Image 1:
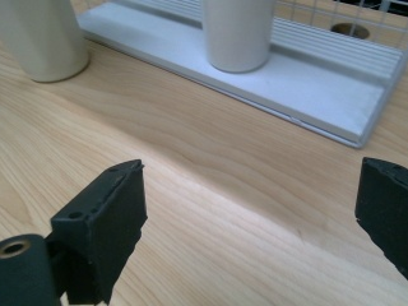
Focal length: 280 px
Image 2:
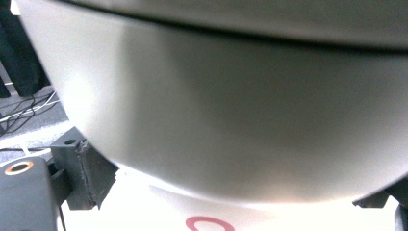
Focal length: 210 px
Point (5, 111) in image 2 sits 1470 mm from the camera.
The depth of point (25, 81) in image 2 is 1599 mm.
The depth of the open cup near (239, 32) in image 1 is 238 mm.
